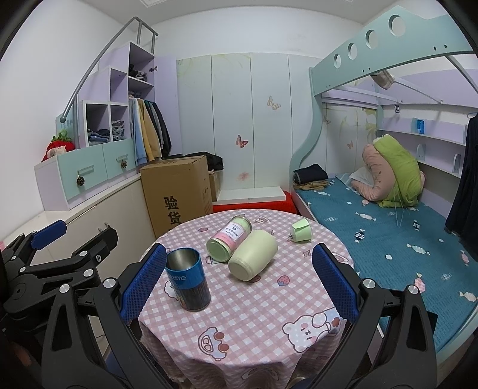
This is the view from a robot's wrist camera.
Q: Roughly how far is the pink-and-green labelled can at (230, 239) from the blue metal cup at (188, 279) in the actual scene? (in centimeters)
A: around 18.0 centimeters
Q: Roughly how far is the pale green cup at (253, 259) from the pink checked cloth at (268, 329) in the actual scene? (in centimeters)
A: around 14.6 centimeters
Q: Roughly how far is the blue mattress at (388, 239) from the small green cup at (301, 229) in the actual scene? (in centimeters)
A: around 79.7 centimeters
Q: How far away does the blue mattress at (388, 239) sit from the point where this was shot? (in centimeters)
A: around 78.3 centimeters
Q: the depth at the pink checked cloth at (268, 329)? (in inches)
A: around 9.7 inches
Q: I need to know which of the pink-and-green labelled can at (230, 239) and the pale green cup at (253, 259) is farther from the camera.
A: the pink-and-green labelled can
